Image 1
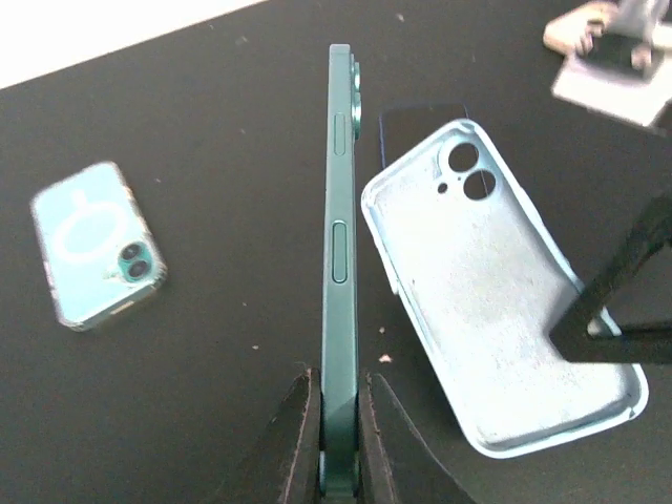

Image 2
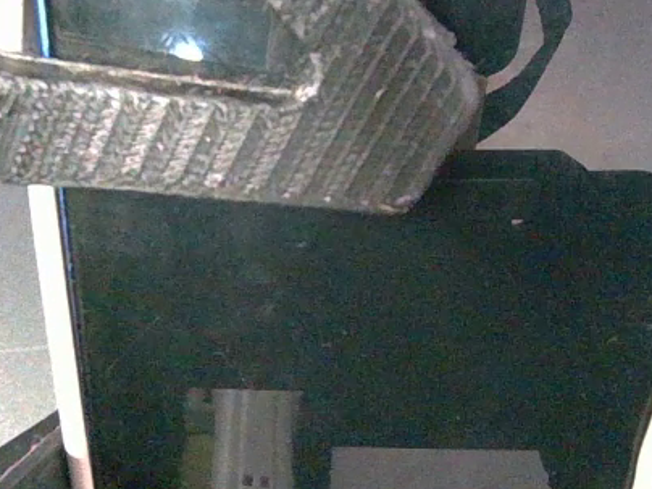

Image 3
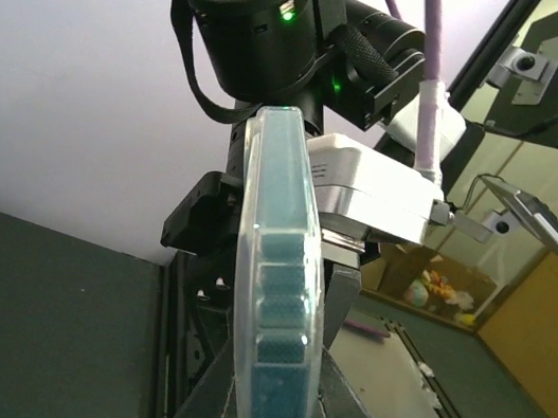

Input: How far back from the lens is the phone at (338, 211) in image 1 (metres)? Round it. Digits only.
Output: 0.10
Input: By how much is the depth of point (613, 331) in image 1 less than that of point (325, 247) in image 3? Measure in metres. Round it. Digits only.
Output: 0.04
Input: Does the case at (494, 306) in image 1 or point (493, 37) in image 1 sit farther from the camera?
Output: point (493, 37) in image 1
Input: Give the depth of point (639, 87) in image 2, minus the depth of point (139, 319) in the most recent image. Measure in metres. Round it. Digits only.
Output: -0.51
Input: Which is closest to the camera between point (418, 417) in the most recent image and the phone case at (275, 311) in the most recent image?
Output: phone case at (275, 311) in the most recent image
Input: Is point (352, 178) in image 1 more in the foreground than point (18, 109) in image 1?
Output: yes
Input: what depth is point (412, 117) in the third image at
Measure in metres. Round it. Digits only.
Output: 0.34
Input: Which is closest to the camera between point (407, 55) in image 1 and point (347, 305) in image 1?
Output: point (347, 305) in image 1
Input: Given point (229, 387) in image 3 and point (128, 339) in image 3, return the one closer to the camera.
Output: point (229, 387) in image 3
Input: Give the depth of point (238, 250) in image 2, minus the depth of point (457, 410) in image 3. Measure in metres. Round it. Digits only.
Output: -0.73
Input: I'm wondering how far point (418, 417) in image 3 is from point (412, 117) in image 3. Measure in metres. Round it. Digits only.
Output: 0.59
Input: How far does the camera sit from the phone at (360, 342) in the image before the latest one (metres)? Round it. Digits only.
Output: 0.08
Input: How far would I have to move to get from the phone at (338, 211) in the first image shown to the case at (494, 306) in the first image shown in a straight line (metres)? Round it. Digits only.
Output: 0.12
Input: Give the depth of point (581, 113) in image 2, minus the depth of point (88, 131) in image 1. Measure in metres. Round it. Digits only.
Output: -0.34
